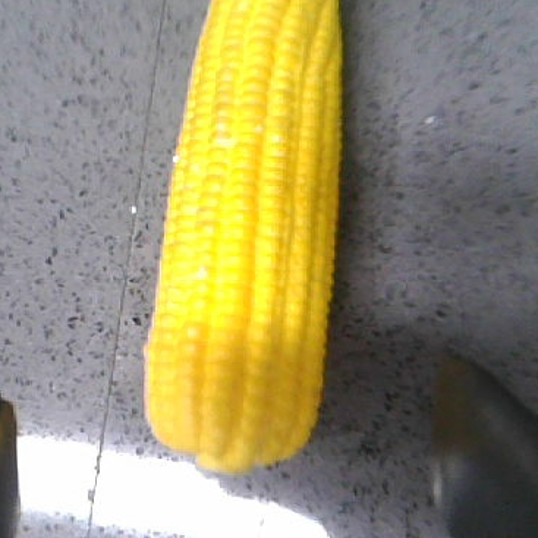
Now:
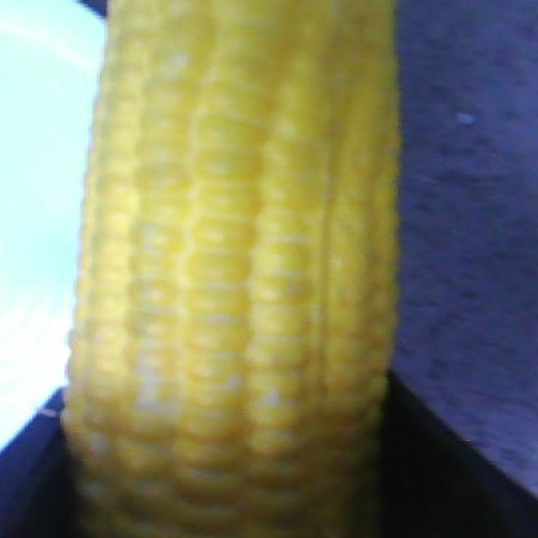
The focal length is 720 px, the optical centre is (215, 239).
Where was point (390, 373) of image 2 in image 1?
on the gripper
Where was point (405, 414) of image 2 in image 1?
on the gripper
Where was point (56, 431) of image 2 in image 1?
on the gripper
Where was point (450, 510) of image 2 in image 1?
on the gripper
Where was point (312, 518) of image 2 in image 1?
moved
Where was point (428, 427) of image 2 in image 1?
on the gripper
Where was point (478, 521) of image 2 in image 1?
on the gripper
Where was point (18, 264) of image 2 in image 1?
out of view
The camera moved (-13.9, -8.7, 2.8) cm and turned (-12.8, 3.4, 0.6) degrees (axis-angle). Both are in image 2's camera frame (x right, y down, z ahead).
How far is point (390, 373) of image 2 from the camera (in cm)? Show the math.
Same point in image 1: it moves with the camera, so can't triangulate
Depth: about 11.3 cm
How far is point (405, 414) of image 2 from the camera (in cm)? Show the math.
Same point in image 1: it moves with the camera, so can't triangulate
Depth: about 9.8 cm
